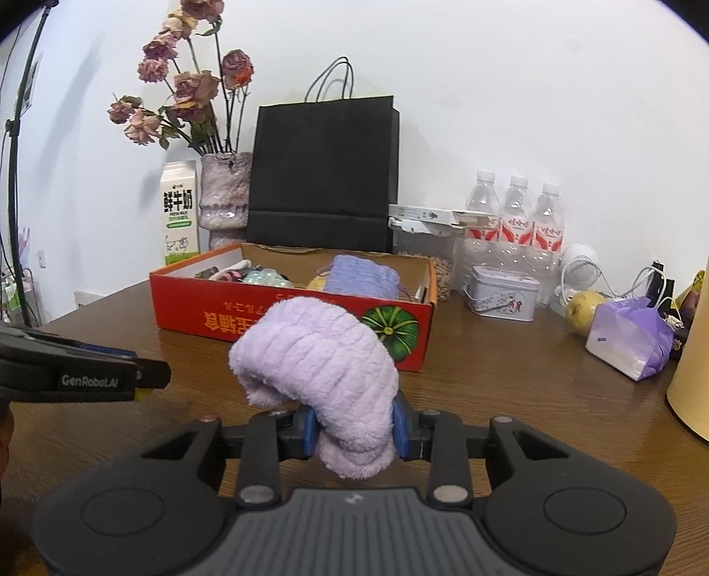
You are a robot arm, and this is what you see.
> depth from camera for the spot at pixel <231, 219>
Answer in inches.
21.8 in
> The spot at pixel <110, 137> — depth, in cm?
69.4 cm
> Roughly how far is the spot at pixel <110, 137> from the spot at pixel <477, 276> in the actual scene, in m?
1.098 m
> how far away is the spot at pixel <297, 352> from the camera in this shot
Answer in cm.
11.9 cm
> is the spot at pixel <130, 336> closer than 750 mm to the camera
yes
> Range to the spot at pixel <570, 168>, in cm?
46.6 cm
